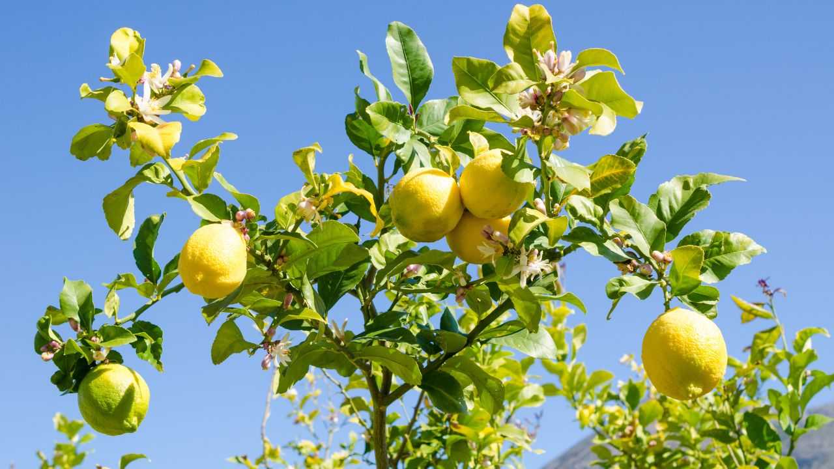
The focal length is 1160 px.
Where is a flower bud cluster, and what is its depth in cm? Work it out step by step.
Pixel: (552, 101)
Edges: (554, 52), (554, 148)
Apparent size = 148 - 52 = 96 px
Actual size ~ 7.4 cm
Distance = focal length * actual size / apparent size = 1160 * 7.4 / 96 = 89.4 cm
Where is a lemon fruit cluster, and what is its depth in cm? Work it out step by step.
Pixel: (458, 206)
Edges: (391, 213), (526, 196)
Apparent size = sqrt((526 - 391)**2 + (213 - 196)**2) = 136 px
Actual size ~ 10.8 cm
Distance = focal length * actual size / apparent size = 1160 * 10.8 / 136 = 92.1 cm
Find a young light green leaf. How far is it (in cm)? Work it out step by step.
Pixel: (722, 252)
Edges: (678, 245), (766, 251)
Apparent size = sqrt((766 - 678)**2 + (251 - 245)**2) = 88 px
Actual size ~ 7.3 cm
Distance = focal length * actual size / apparent size = 1160 * 7.3 / 88 = 96.2 cm
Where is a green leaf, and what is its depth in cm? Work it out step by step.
Pixel: (683, 199)
Edges: (659, 218), (720, 174)
Apparent size = sqrt((720 - 659)**2 + (218 - 174)**2) = 75 px
Actual size ~ 6.4 cm
Distance = focal length * actual size / apparent size = 1160 * 6.4 / 75 = 99.0 cm
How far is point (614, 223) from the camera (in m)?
0.937
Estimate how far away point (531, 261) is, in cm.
92.3
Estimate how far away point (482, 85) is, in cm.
90.3
